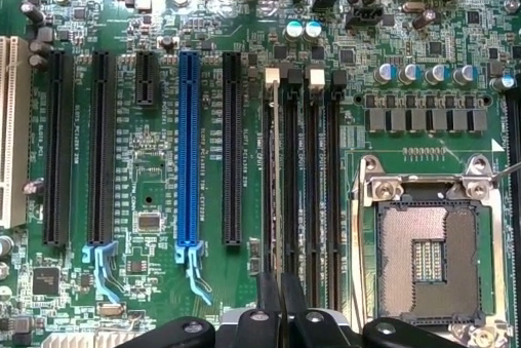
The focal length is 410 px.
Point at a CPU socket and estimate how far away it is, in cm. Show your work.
Pixel: (431, 254)
Edges: (426, 201), (429, 323)
Apparent span = sqrt((429 - 426)**2 + (323 - 201)**2) = 122 px
Real span ~ 5.8 cm
Distance from the camera = focal length * real span / apparent span = 410 * 5.8 / 122 = 19.5 cm
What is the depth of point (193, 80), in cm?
19.1
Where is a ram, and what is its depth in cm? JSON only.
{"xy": [274, 171], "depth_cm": 19.5}
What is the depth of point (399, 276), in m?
0.194
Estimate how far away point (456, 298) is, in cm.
19.4
